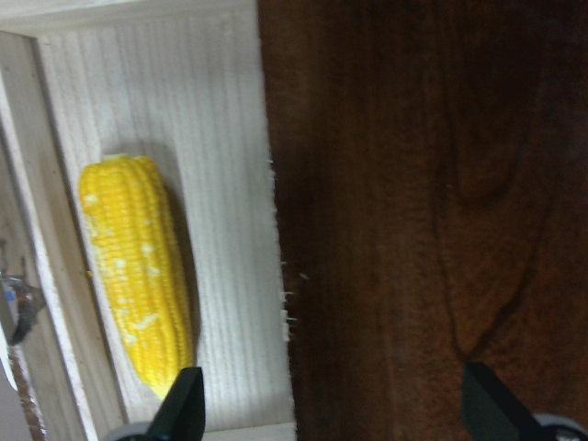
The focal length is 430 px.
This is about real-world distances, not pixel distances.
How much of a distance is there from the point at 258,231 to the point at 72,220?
126 mm

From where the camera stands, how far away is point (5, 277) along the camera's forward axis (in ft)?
0.777

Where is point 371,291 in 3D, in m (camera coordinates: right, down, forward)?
(0.037, 0.037, 0.224)

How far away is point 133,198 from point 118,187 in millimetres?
10

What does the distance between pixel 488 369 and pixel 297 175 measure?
11.6 centimetres

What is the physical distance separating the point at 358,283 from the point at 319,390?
0.214ft

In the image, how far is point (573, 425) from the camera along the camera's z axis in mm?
256

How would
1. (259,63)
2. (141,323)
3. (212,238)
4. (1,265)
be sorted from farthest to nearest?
(212,238), (141,323), (1,265), (259,63)

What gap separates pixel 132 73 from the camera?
0.269m

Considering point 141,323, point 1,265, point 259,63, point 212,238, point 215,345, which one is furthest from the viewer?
point 215,345

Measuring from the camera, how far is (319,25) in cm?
19.1

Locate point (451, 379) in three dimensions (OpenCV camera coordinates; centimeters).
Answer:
(8.4, 9.0, 24.2)

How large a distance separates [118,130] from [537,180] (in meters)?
0.249

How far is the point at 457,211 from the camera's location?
0.218m

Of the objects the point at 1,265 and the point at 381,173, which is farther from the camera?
the point at 1,265

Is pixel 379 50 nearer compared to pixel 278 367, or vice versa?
pixel 379 50

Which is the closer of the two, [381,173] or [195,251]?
[381,173]

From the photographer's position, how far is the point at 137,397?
34.0 centimetres

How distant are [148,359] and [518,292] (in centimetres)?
23.1

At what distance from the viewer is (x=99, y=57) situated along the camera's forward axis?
266 mm

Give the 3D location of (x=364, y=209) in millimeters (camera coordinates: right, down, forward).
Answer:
(31, -5, 213)

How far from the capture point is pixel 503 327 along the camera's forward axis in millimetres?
236

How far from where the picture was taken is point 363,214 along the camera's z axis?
21.4 centimetres
